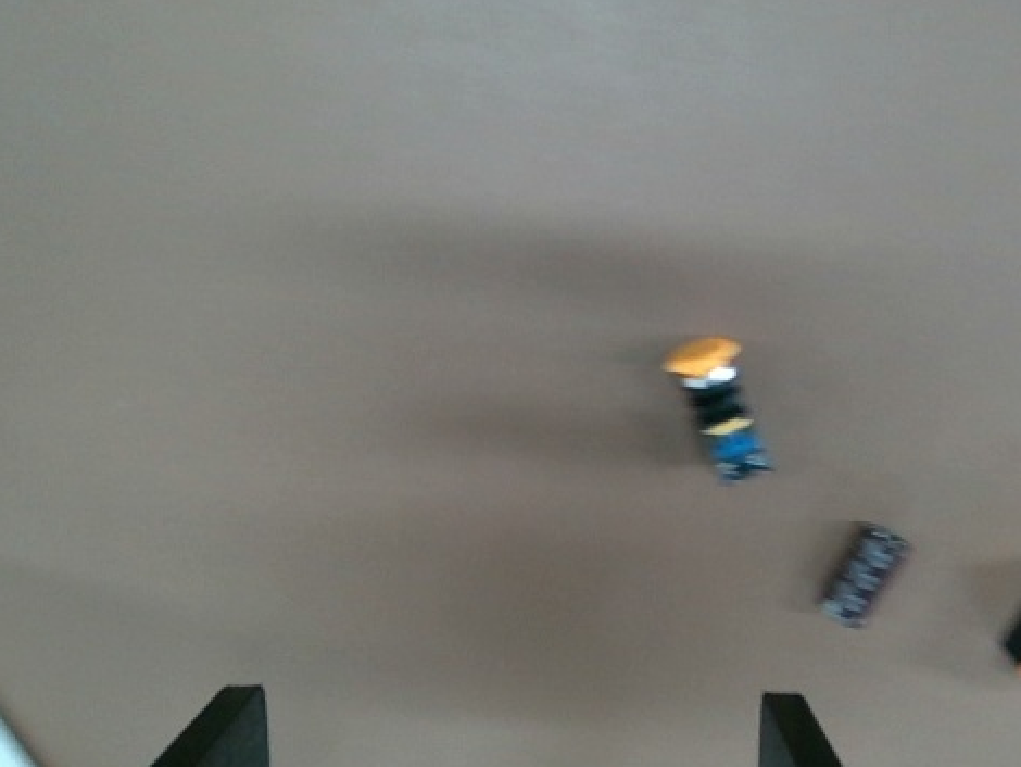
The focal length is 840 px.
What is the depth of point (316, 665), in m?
0.560
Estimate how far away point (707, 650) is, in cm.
55.7
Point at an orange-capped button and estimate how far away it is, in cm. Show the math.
Pixel: (713, 394)
Endpoints: (696, 339), (735, 481)
Size in the image = √((735 − 696)² + (481 − 339)²) = 147 px
True size ≈ 8.5 cm
Distance = focal length × true size ÷ size in the image = 840 × 8.5 ÷ 147 = 48.6 cm
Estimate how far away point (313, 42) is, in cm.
44.3
